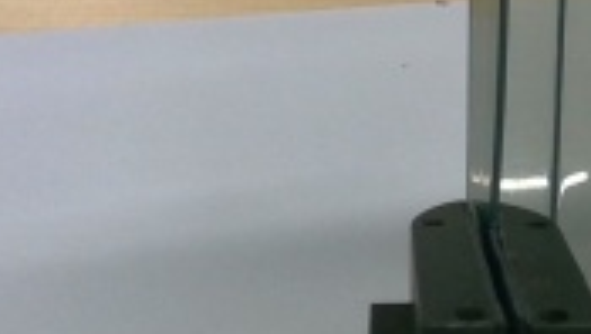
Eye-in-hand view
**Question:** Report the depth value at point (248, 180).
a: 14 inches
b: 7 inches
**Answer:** b

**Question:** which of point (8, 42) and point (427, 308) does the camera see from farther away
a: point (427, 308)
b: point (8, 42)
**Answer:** b

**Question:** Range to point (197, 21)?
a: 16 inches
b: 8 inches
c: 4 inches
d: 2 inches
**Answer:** b

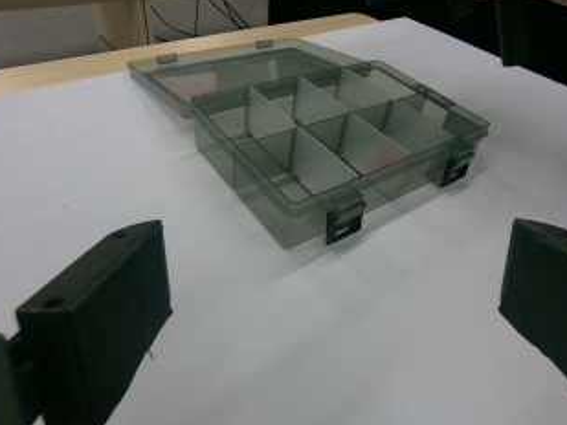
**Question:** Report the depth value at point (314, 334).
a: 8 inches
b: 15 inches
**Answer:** a

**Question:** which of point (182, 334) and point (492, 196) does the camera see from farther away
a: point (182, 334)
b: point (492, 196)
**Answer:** b

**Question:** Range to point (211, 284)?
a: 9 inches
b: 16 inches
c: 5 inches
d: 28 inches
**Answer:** a

